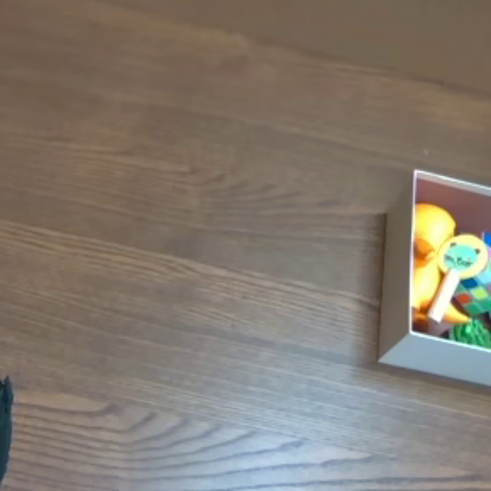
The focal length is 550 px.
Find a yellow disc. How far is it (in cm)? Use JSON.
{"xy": [463, 251], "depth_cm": 56.8}
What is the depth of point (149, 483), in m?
0.480
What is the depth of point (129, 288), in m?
0.568
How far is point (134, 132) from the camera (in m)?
0.671
